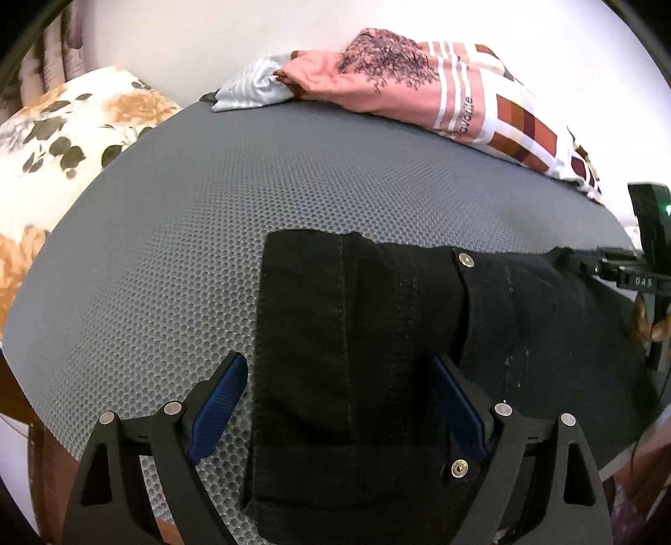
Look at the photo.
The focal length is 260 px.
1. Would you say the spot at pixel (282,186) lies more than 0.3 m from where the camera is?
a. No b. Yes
a. No
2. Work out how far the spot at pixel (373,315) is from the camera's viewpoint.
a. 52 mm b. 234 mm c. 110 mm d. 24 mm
c. 110 mm
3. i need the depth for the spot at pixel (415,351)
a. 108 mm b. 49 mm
a. 108 mm
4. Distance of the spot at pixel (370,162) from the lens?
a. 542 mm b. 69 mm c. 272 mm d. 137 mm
c. 272 mm
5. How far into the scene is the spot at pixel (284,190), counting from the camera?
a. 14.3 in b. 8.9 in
b. 8.9 in
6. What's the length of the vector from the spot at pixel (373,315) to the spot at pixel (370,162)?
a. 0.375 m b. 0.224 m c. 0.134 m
b. 0.224 m
